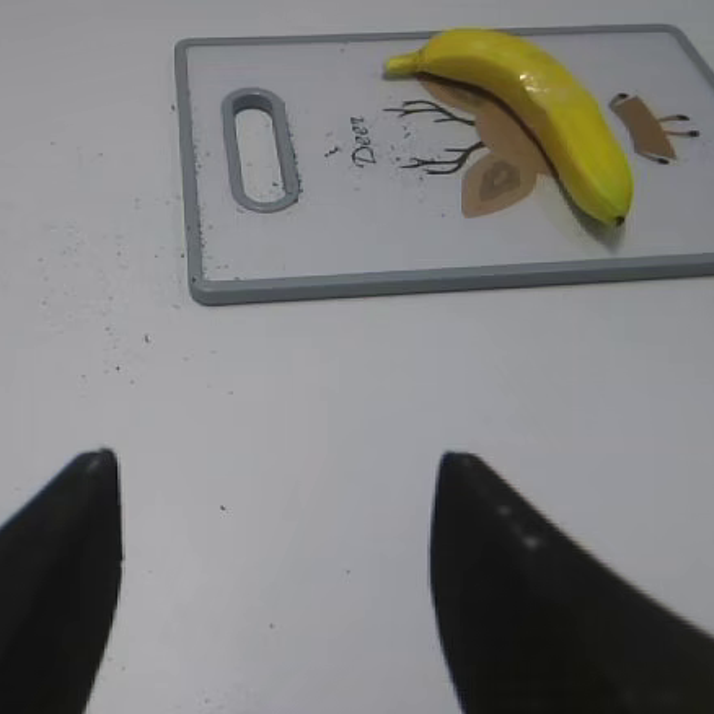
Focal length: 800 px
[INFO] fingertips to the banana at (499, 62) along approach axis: 40.9 centimeters
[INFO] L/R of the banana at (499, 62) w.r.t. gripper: right
